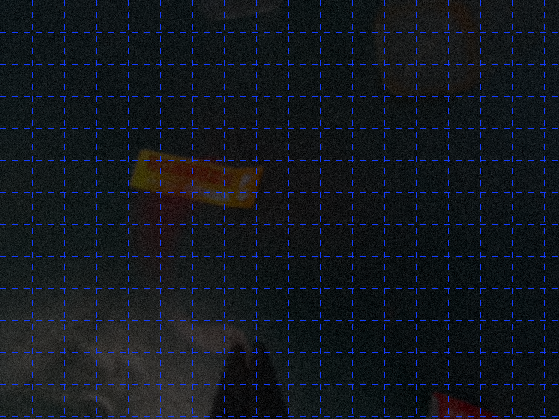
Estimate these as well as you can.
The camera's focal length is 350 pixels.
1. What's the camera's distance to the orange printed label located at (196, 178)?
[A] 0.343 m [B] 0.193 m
B
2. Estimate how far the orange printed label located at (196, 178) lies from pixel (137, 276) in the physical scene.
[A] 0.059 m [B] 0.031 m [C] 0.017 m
A
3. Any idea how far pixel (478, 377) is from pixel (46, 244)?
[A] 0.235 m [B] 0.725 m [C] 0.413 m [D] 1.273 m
A
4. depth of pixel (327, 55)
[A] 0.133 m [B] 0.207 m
B
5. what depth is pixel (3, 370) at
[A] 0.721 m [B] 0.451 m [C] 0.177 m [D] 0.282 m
C
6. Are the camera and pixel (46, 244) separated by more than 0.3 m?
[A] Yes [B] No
B
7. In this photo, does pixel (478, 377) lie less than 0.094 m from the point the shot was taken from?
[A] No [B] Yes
A
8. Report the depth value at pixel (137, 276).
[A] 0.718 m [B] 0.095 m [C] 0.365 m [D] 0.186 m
D
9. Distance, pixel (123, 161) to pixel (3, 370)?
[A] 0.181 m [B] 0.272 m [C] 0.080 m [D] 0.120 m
D
